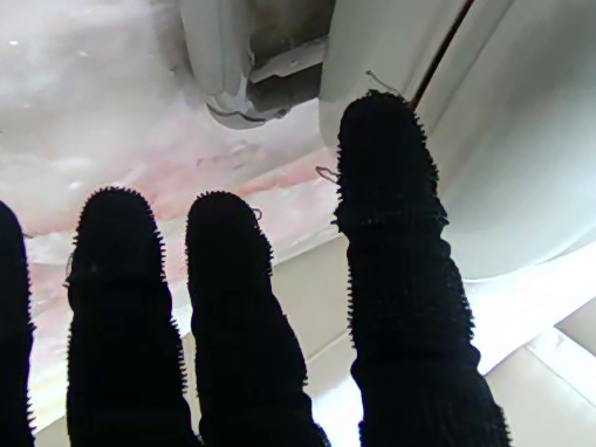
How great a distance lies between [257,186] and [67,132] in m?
0.14

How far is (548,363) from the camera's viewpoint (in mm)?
491

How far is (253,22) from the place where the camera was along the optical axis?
0.21 metres

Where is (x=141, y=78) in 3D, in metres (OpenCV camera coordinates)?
(-0.053, -0.049, 0.209)

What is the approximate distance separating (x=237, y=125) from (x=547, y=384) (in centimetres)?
33.8

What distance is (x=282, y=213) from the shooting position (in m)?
0.40

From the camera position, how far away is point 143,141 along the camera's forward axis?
244 millimetres

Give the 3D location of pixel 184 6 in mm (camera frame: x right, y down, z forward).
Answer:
(-34, -64, 184)

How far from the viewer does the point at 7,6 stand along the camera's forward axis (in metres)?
0.15

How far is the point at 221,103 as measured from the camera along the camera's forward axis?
228mm

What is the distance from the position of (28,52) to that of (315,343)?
0.35m

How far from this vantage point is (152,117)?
0.762ft

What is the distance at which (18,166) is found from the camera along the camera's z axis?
215mm

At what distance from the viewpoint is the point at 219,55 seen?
7.89 inches

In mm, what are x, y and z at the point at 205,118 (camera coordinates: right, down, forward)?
(-38, -43, 255)
